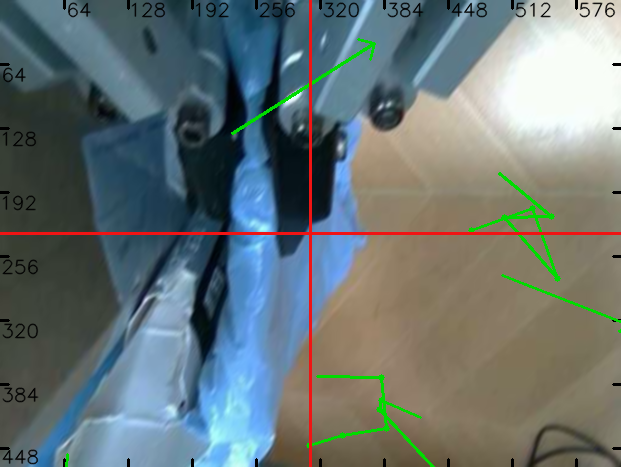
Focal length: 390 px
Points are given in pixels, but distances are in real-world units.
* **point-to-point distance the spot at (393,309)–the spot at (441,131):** 30.8 cm.
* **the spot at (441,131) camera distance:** 77.7 cm.
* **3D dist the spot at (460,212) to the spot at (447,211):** 2.3 cm.
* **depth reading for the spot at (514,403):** 85.9 cm.
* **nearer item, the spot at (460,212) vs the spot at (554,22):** The spot at (554,22).
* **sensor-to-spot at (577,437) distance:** 83.5 cm.
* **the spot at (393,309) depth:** 89.0 cm.
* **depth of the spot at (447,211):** 80.8 cm.
